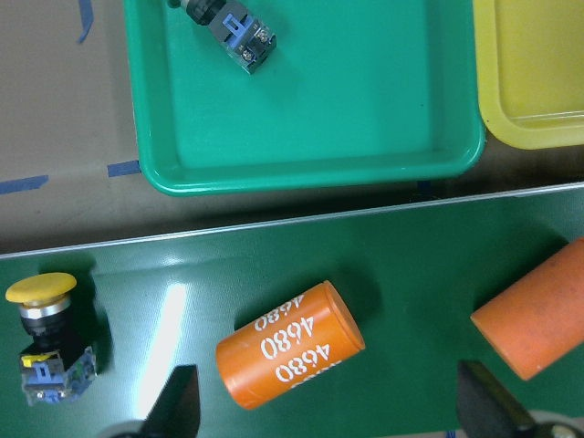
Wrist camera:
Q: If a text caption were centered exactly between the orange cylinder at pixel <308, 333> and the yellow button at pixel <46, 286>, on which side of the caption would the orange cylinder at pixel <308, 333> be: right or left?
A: Right.
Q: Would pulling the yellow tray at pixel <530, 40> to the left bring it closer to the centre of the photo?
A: Yes.
